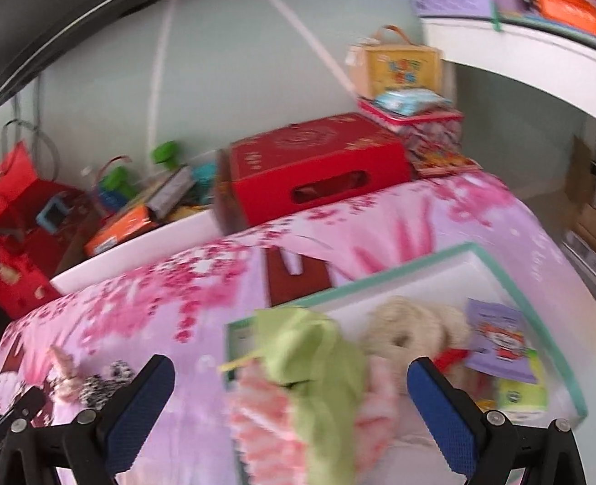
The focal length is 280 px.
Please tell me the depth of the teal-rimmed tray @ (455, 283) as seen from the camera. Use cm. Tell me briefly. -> The depth is 27.5 centimeters.
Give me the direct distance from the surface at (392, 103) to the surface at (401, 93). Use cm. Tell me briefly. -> approx 4.5 centimeters
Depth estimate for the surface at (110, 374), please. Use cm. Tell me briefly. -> It's about 24.1 centimeters away.
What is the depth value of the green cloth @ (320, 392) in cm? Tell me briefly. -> The camera is 15.4 centimeters from the green cloth @ (320, 392).
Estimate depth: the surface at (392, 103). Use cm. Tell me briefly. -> Roughly 51.6 centimeters from the viewpoint.
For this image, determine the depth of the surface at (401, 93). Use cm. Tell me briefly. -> It's roughly 52.2 centimeters from the lens.
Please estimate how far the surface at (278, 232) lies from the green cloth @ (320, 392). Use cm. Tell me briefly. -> My estimate is 28.3 centimeters.
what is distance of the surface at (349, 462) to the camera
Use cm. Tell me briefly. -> Close to 12.0 centimeters.
